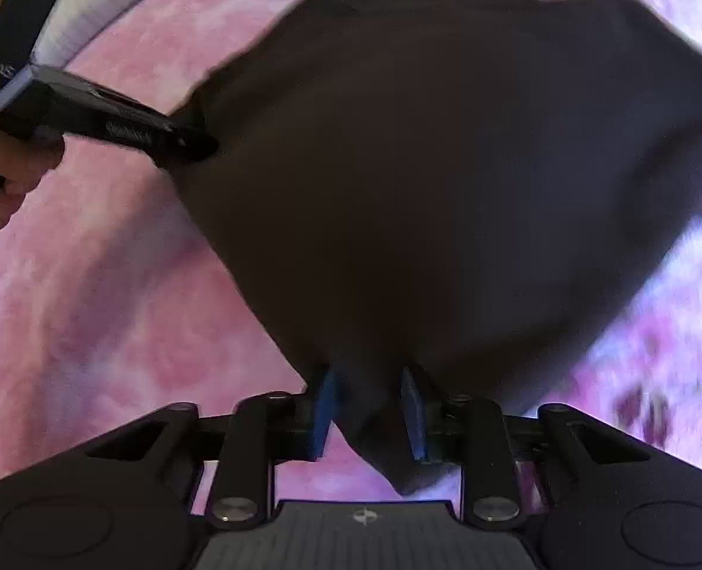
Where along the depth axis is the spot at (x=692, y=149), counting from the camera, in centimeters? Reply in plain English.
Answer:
The spot at (x=692, y=149) sits about 15.4 centimeters away.
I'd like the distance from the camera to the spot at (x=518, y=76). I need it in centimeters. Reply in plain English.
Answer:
Approximately 19.7 centimeters.
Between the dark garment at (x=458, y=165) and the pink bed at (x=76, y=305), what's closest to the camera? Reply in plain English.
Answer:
The dark garment is in front.
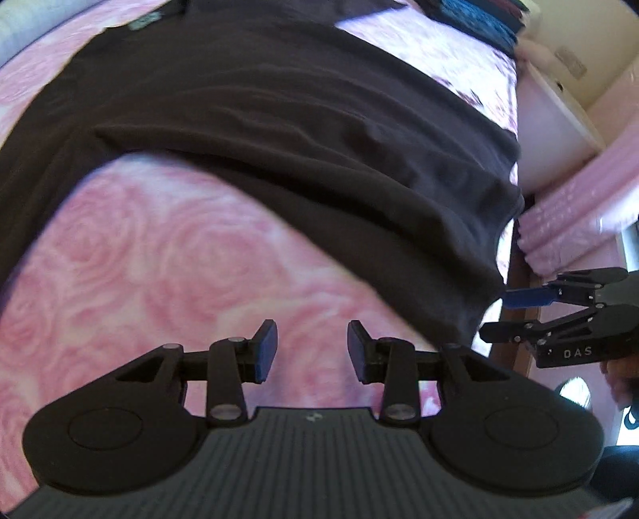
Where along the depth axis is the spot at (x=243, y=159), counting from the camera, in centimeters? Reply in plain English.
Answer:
The spot at (x=243, y=159) sits about 24.6 centimeters away.
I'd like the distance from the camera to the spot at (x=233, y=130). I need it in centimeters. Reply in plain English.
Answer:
Approximately 25.9 centimeters.
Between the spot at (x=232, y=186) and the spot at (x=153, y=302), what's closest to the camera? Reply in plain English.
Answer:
The spot at (x=153, y=302) is in front.
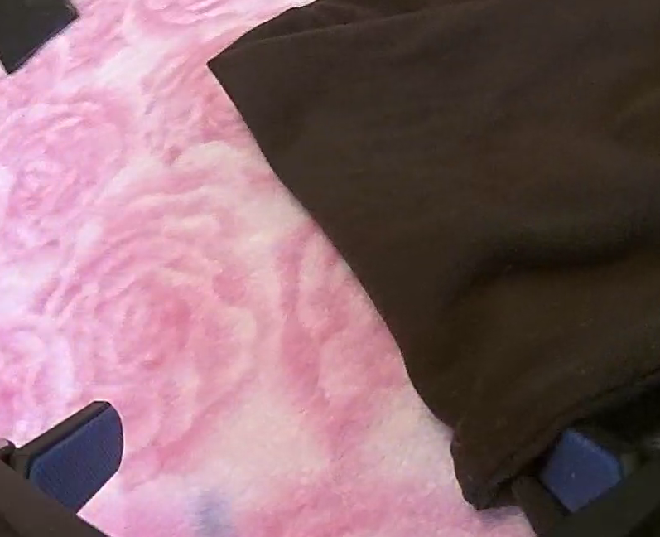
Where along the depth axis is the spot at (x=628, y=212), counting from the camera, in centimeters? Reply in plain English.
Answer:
The spot at (x=628, y=212) sits about 13.7 centimeters away.
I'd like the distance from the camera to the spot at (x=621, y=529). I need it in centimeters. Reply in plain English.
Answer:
Approximately 6.8 centimeters.
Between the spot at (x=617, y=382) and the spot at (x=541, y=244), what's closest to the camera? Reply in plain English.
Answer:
The spot at (x=617, y=382) is in front.
